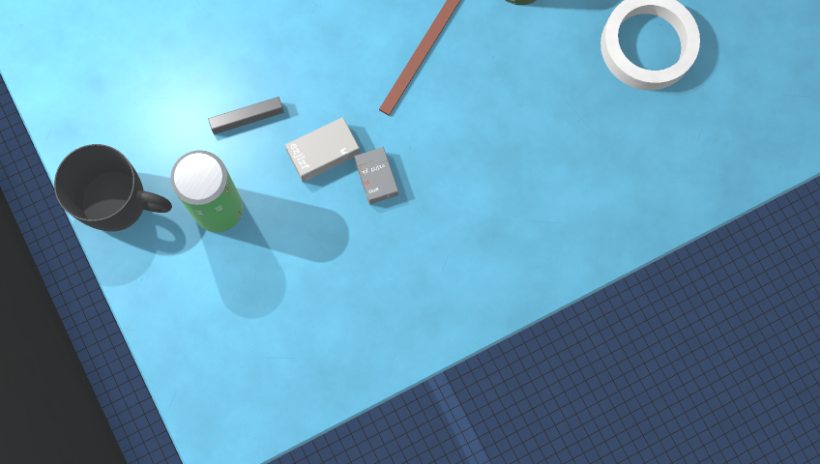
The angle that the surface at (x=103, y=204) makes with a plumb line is 90 deg.
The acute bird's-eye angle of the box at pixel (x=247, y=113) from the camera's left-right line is 19 deg.
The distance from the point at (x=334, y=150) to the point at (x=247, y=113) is 4 in.
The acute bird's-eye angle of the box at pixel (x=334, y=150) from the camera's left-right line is 27 deg.
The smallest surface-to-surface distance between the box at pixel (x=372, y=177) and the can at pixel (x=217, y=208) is 5 in.
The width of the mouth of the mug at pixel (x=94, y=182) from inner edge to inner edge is 3 in.
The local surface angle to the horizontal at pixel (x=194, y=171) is 0 deg.
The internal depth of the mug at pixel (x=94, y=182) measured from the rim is 3 in.
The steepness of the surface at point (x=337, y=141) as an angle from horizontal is 0 deg.
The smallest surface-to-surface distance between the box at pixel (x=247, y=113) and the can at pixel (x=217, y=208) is 2 in.
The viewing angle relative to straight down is 12 deg.
